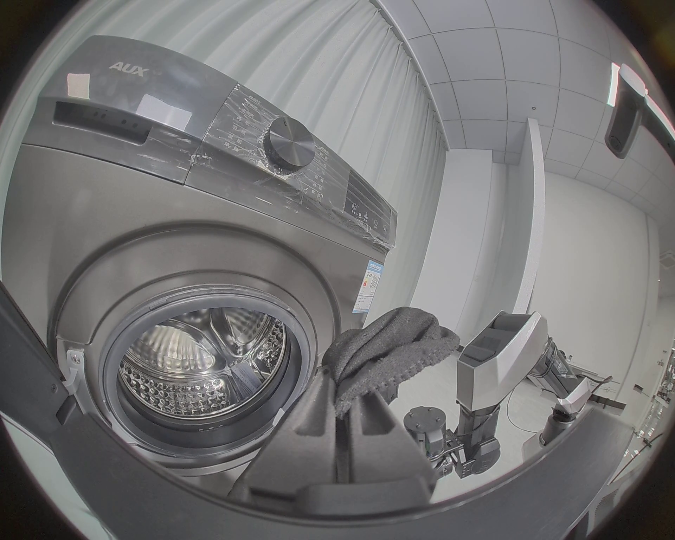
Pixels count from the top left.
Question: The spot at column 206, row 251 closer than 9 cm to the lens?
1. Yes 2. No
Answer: 2. No

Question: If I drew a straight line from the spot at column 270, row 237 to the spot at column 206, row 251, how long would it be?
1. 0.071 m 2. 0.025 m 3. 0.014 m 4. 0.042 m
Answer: 1. 0.071 m

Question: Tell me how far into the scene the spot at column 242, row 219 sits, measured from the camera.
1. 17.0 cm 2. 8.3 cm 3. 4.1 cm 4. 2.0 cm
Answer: 1. 17.0 cm

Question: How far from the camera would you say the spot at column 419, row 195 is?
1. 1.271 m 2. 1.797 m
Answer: 2. 1.797 m

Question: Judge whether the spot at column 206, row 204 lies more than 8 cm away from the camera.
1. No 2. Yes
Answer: 2. Yes

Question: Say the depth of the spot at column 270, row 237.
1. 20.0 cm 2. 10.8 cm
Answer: 1. 20.0 cm

